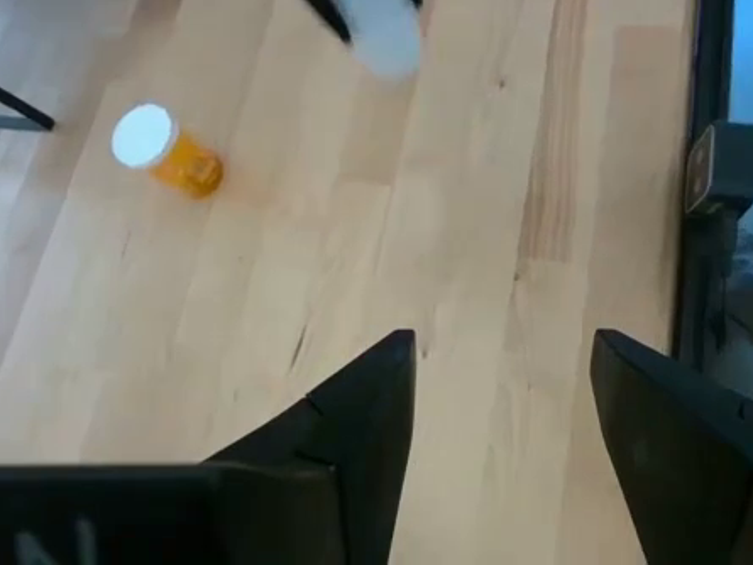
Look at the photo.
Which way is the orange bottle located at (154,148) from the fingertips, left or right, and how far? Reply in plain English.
20.9 centimetres to the left, more or less.
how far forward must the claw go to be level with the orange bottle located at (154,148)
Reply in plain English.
The orange bottle located at (154,148): 27.0 centimetres.
